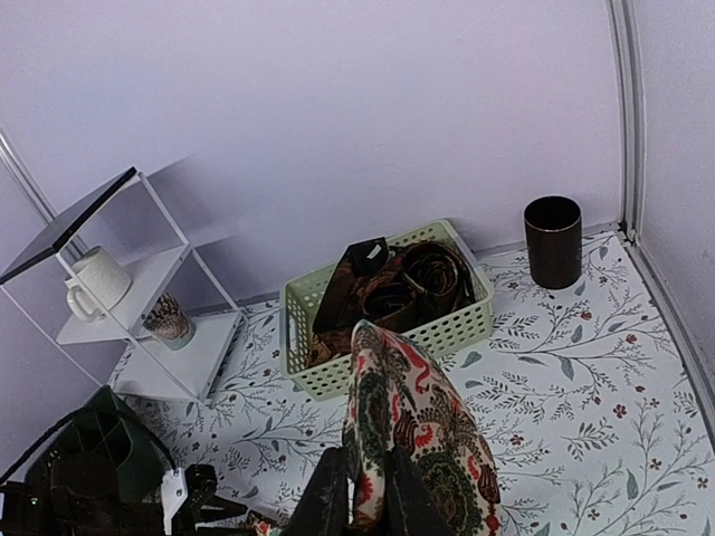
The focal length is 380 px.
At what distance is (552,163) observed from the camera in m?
0.534

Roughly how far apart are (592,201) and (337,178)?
0.436 metres

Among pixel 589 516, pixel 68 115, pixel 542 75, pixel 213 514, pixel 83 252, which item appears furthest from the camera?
pixel 83 252

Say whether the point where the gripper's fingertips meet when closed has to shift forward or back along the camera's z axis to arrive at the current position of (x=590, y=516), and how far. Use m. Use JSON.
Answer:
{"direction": "forward", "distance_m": 0.182}

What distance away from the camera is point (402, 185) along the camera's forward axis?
59.9cm

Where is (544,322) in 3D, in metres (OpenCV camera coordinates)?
(0.255, 0.078, 0.479)

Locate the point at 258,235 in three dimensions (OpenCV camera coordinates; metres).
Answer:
(-0.189, -0.057, 0.698)

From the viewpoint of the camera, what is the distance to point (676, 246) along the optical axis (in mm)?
420

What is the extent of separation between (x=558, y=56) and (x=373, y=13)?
262 mm

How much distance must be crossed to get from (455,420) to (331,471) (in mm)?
74

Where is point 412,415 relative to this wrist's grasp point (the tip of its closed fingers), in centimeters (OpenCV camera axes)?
(1.6, -0.3, 2.3)

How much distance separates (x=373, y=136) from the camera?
551 mm

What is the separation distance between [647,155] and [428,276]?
0.397 metres

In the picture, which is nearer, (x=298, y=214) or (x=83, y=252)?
(x=298, y=214)

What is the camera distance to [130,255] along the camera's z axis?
0.782m

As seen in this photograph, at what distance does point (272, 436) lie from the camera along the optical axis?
0.504 metres

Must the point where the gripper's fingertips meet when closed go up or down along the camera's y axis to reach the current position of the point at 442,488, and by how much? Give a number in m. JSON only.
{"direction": "down", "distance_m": 0.022}

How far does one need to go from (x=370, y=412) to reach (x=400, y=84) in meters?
0.500

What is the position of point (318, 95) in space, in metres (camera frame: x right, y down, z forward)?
(-0.059, -0.248, 0.518)

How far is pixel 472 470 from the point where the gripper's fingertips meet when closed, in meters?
0.059

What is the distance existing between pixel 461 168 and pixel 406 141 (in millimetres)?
97

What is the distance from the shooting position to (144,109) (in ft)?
1.807

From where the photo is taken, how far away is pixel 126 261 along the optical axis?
799 millimetres

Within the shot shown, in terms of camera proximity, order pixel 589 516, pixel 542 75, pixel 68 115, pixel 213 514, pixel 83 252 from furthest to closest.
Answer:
pixel 83 252 → pixel 68 115 → pixel 542 75 → pixel 213 514 → pixel 589 516

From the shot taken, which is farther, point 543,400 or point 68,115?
point 68,115

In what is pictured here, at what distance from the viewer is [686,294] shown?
0.400 m

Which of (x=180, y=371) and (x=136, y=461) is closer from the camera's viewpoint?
(x=136, y=461)
